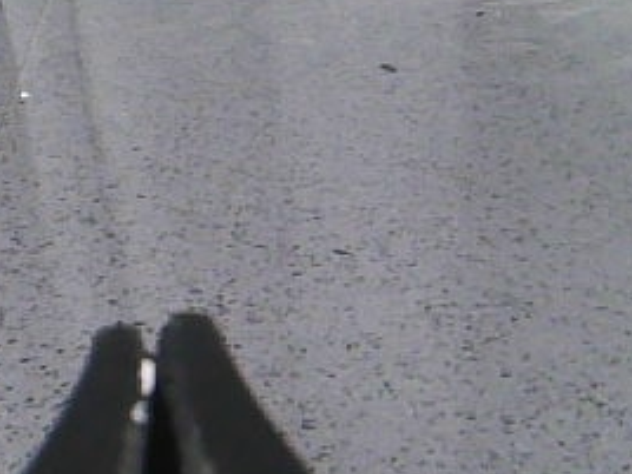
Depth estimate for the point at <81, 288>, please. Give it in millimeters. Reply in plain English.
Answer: In camera coordinates, the point at <81, 288> has a depth of 345 millimeters.
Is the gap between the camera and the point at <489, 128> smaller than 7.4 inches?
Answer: no
